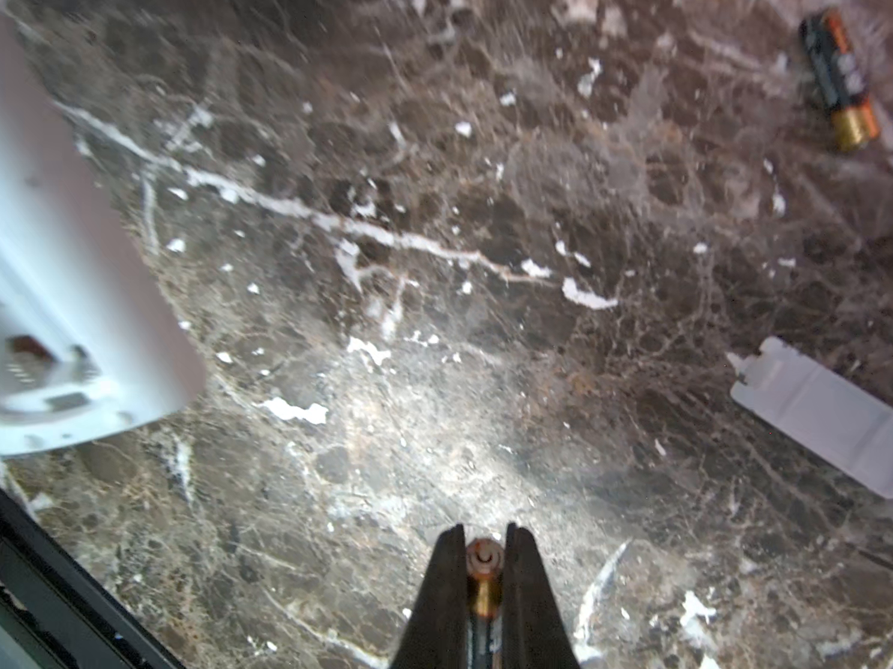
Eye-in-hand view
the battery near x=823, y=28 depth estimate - 13.3 centimeters
